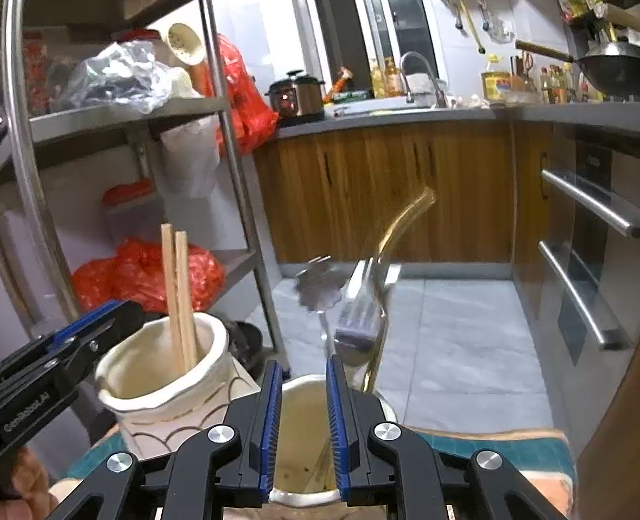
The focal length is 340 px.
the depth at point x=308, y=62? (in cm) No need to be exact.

176 centimeters

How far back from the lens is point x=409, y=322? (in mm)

1277 millimeters

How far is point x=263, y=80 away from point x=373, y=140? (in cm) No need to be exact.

81 centimeters

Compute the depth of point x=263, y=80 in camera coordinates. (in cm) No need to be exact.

169 centimeters

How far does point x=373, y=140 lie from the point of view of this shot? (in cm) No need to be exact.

138 centimeters

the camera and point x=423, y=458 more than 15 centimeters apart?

No

